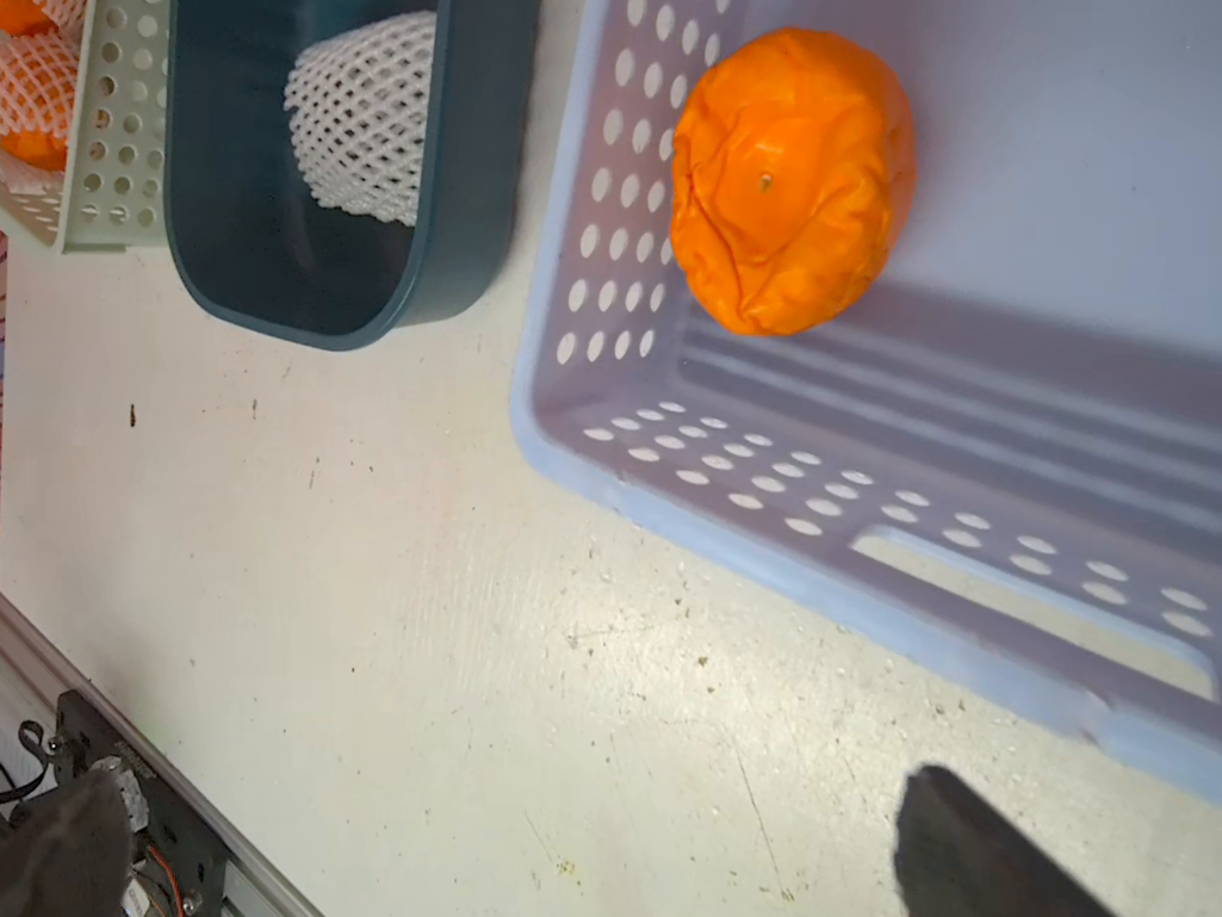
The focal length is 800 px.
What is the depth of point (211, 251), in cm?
36.9
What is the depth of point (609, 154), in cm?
22.4
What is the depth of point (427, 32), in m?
0.29
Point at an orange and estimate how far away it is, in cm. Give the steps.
Location: (793, 163)
Endpoints: (674, 178), (913, 186)
Size in the image = √((913 − 674)² + (186 − 178)²) = 239 px
True size ≈ 6.2 cm
Depth = focal length × true size ÷ size in the image = 800 × 6.2 ÷ 239 = 20.8 cm
